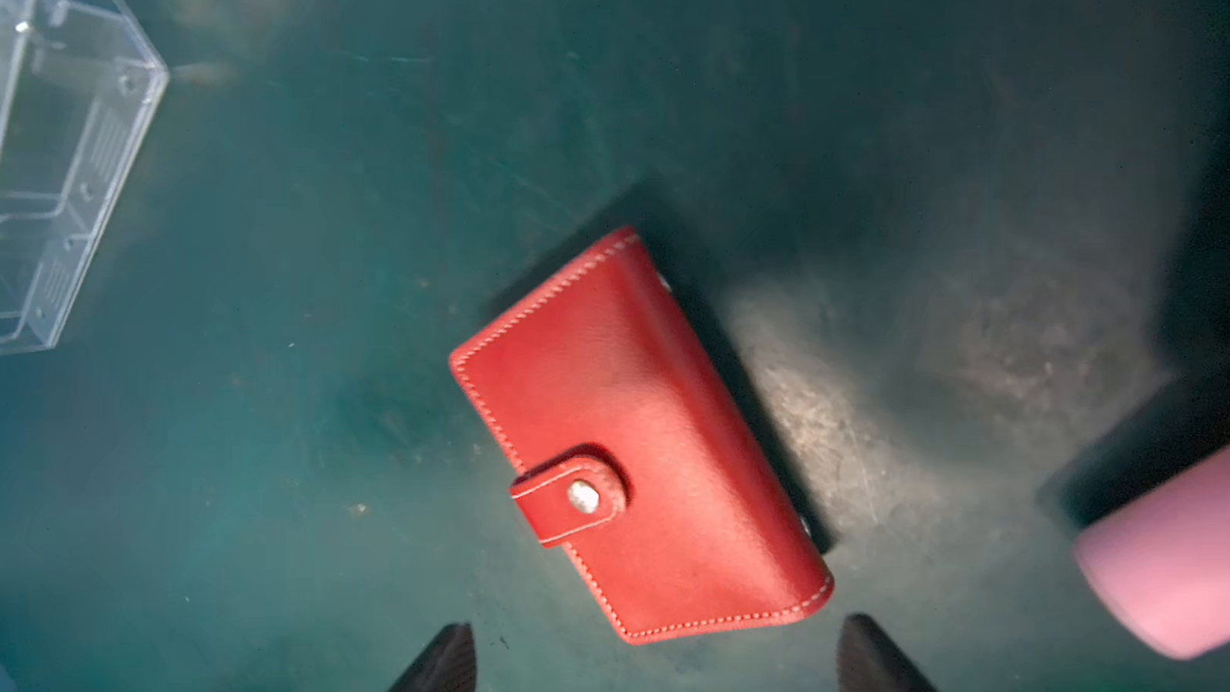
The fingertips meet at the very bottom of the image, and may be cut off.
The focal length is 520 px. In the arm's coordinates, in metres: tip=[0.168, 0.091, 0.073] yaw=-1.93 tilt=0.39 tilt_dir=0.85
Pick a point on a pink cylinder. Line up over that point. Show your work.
Pink cylinder: at (1214, 558)
Spot straight below the gripper: (706, 510)
Gap right in the picture ≈ 0.097 m
Gap up in the picture ≈ 0.017 m, after correcting for the viewing angle (in raw pixels, the point is below the landing spot)
Picture right, in the arm's axes = (cos(yaw), sin(yaw)) = (cos(-1.93), sin(-1.93)) = (-0.352, -0.936)
Picture up, in the arm's axes = (-sin(yaw), cos(yaw)) = (0.936, -0.352)
Move = gap right × picture right + gap up × picture up = 0.097 × (-0.352, -0.936) + 0.017 × (0.936, -0.352) = (-0.018, -0.097) m
Goal = tip + move = (0.168, 0.091) + (-0.018, -0.097) = (0.150, -0.006) m
Distance to move = √((-0.018)² + (-0.097)²) = 0.099 m
Lined up before the move (within 0.02 m)? 0.099 ≥ 0.02, so no
